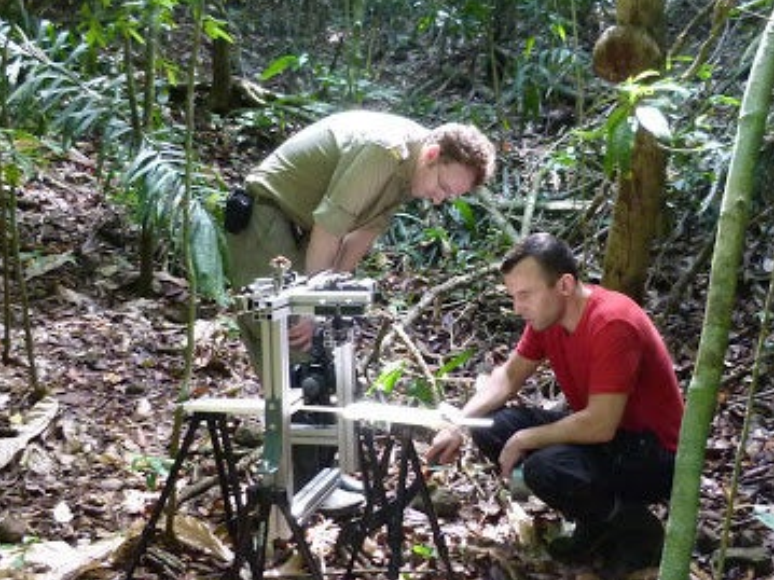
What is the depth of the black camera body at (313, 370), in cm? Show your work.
Endpoints: (318, 327), (324, 405)
True size ≈ 25.0 cm
Size in the image = sqrt((324 - 318)^2 + (405 - 327)^2) = 78 px
Focal length ≈ 1030 px
Distance = focal length * true size / size in the image = 1030 * 25.0 / 78 = 330.1 cm
